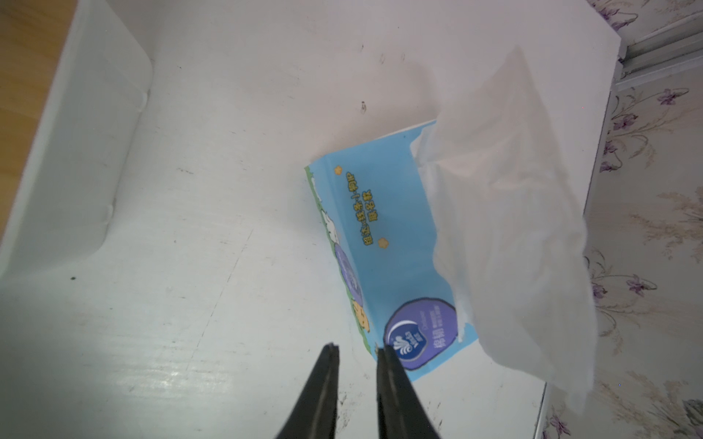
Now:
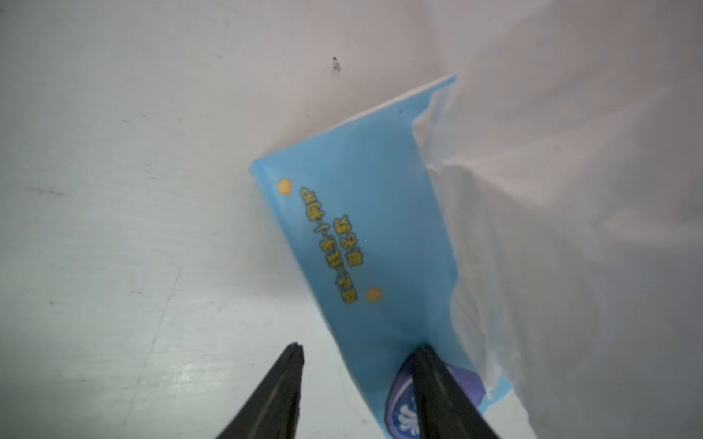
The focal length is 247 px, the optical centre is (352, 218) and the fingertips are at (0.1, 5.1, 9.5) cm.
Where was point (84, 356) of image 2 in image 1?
[186, 282]
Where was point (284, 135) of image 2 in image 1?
[326, 149]
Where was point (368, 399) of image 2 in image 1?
[374, 322]
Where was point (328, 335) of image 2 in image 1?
[340, 278]
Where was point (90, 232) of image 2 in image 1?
[203, 199]
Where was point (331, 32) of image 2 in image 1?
[361, 85]
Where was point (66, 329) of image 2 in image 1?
[179, 260]
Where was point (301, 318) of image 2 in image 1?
[323, 273]
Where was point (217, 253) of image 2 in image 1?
[275, 222]
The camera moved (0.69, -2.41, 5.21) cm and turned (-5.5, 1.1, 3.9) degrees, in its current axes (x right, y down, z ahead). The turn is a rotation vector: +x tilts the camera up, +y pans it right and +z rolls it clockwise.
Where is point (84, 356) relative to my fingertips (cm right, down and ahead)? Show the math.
In image 1: (186, 282)
Lens distortion: small
With the camera's turn undone = (186, 282) rotated by (5.5, -1.1, -3.9) degrees = (187, 269)
Parallax in x = 187 - 84 = 103 px
Pixels from centre = 187 - 352 = -165 px
Depth = (focal length × move right - pixels from centre × move ahead) / parallax = (247 × 0.69 - (-165) × 5.21) / 103 = (170.43 - (-859.65)) / 103 = 1030.08 / 103 = 10.0 cm
Right of the camera ≈ -10.9 cm
Down from the camera ≈ 5.3 cm
Offset = (right, down, depth) - fingertips = (-10.9, 5.3, 10.0) - (0.1, 5.1, 9.5) = (-11.0, 0.2, 0.5) cm
Between the fingers? no
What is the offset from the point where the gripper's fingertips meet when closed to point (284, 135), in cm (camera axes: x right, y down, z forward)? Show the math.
In image 1: (326, 149)
Lens distortion: small
With the camera's turn undone = (326, 149) rotated by (5.5, -1.1, -3.9) degrees = (315, 125)
Parallax in x = 315 - 284 = 31 px
Pixels from centre = 315 - 352 = -37 px
Depth = (focal length × move right - pixels from centre × move ahead) / parallax = (247 × 0.69 - (-37) × 5.21) / 31 = (170.43 - (-192.77)) / 31 = 363.2 / 31 = 11.7 cm
Right of the camera ≈ -3.2 cm
Down from the camera ≈ -3.7 cm
Offset = (right, down, depth) - fingertips = (-3.2, -3.7, 11.7) - (0.1, 5.1, 9.5) = (-3.3, -8.8, 2.2) cm
Between the fingers? no
